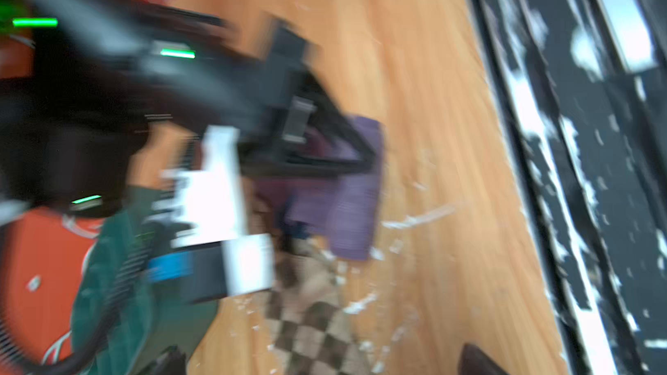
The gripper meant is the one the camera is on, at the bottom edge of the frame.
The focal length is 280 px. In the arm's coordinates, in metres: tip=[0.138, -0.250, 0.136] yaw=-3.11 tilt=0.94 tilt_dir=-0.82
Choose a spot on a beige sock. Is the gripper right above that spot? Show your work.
Beige sock: at (327, 368)
Going straight down, the gripper lands at: (435, 310)
Error right in the image ≈ -0.088 m
Error up in the image ≈ -0.051 m
Image right, in the arm's axes = (cos(yaw), sin(yaw)) = (cos(-3.11), sin(-3.11)) = (-1.000, -0.032)
Image up, in the arm's axes = (-sin(yaw), cos(yaw)) = (0.032, -1.000)
Move = error right × image right + error up × image up = -0.088 × (-1.000, -0.032) + (-0.051) × (0.032, -1.000) = (0.086, 0.054) m
Target = tip + move = (0.138, -0.250) + (0.086, 0.054) = (0.224, -0.196) m
Length of the move = √(0.086² + 0.054²) = 0.102 m
Lined up (within 0.02 m)? 0.102 ≥ 0.02, so no
